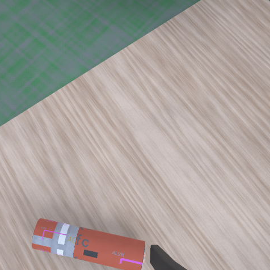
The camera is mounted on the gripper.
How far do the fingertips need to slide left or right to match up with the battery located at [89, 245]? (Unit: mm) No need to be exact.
12 millimeters to the right
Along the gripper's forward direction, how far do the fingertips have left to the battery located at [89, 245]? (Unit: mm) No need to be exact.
23 millimeters
